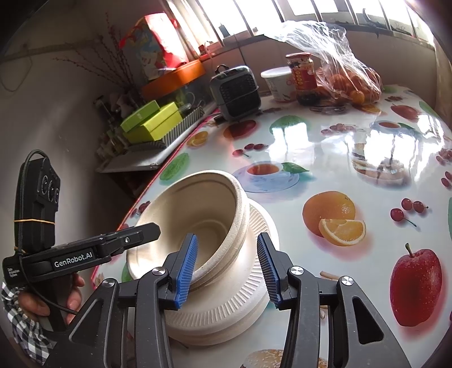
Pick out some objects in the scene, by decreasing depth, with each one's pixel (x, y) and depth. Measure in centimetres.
- orange box: [167, 83]; 56.2 cm
- green box: [137, 117]; 49.2 cm
- orange fruit: [203, 134]; 44.8 cm
- white plastic tub: [279, 80]; 37.0 cm
- black portable heater: [234, 90]; 36.9 cm
- red lidded jar: [301, 64]; 28.8 cm
- orange fruit: [358, 97]; 26.9 cm
- beige paper bowl: [213, 206]; 17.8 cm
- orange fruit: [335, 205]; 17.2 cm
- orange fruit: [343, 232]; 14.8 cm

